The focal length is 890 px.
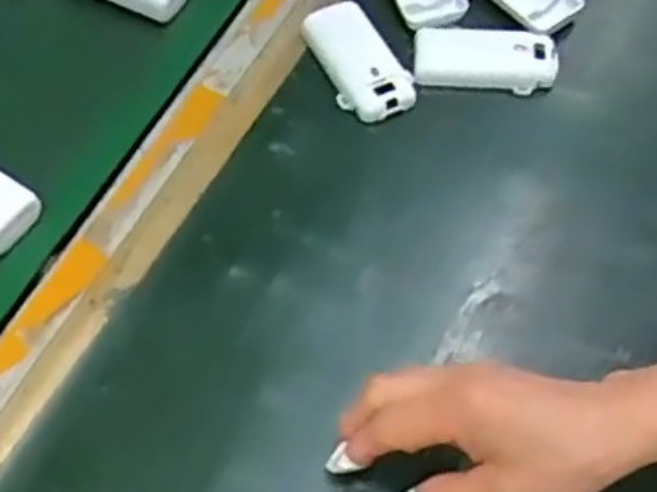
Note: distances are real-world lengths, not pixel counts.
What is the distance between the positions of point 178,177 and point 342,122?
0.115 m

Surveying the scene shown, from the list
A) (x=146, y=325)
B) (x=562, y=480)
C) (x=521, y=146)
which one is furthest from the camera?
(x=521, y=146)

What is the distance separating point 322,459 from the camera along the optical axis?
1.544ft

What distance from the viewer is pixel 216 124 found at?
57.6 centimetres

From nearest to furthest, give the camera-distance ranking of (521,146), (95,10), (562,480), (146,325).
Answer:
(562,480)
(146,325)
(521,146)
(95,10)

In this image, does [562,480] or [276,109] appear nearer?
[562,480]

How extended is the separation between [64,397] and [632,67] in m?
0.432

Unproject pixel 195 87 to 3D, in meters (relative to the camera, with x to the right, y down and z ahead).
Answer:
(-0.087, -0.104, 0.586)

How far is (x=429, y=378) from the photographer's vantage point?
0.397 m

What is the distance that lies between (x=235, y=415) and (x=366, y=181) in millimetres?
170

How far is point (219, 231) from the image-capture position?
536mm

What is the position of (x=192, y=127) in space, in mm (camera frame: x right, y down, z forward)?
(-87, -76, 569)

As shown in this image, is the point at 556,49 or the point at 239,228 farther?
the point at 556,49

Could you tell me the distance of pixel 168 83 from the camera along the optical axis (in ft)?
2.143

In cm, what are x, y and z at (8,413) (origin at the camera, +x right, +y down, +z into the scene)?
(-17.1, 9.0, 46.9)

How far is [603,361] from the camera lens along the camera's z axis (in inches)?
19.76

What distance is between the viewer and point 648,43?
2.071 ft

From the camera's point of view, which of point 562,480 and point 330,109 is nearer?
point 562,480

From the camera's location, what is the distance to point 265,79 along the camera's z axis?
1.973 ft

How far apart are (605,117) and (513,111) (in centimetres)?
6.1

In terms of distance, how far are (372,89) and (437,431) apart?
27.7cm

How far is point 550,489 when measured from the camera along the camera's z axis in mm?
364

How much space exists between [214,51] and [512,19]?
20.9cm
